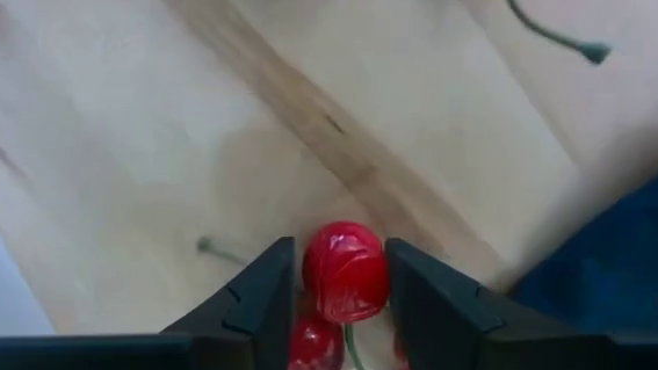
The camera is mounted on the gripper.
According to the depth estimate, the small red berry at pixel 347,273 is 0.10 m from the camera.
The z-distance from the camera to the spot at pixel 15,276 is 0.11 m.
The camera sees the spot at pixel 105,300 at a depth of 0.12 m.
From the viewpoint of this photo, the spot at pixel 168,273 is 0.11 m away.
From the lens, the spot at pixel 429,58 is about 0.10 m away.
